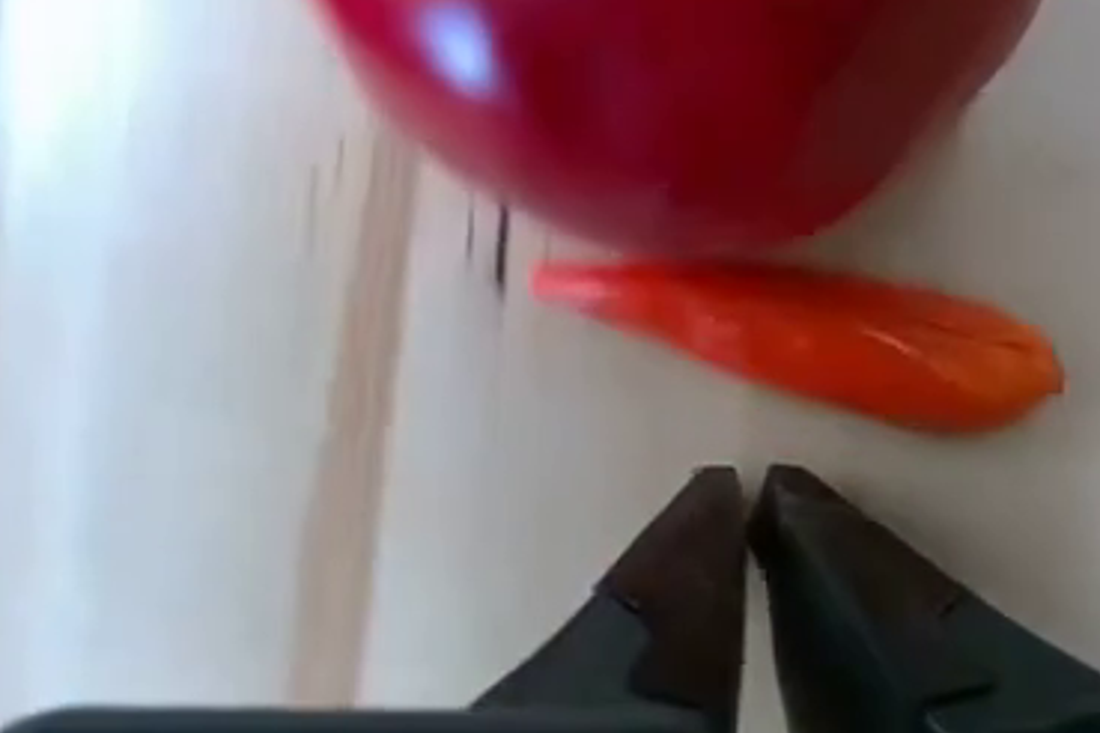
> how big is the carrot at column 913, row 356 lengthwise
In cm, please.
approx. 5.5 cm
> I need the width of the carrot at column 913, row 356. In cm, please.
approx. 1.3 cm
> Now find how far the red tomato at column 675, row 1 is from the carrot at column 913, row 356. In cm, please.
approx. 5.0 cm
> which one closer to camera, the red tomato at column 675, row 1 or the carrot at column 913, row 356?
the red tomato
